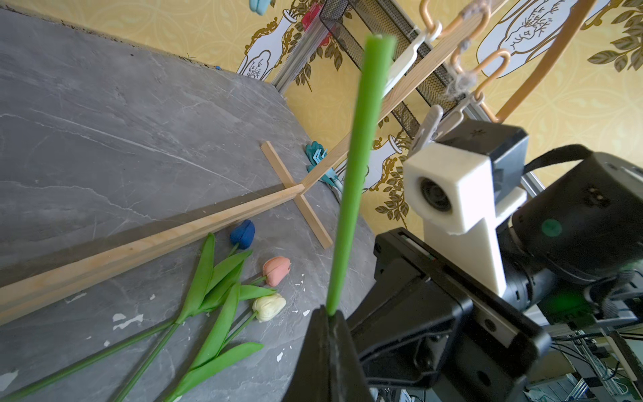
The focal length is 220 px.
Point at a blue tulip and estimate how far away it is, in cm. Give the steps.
Position in the image: (242, 236)
Opposite edges: (234, 244), (254, 227)
Size in pixels = √((254 − 234)² + (244 − 227)²) = 26 px
Actual size ≈ 3.8 cm
Depth = focal length × actual size / size in pixels = 220 × 3.8 / 26 = 32.2 cm
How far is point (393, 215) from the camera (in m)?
0.749
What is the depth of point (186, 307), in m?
0.254
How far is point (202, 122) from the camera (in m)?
0.447
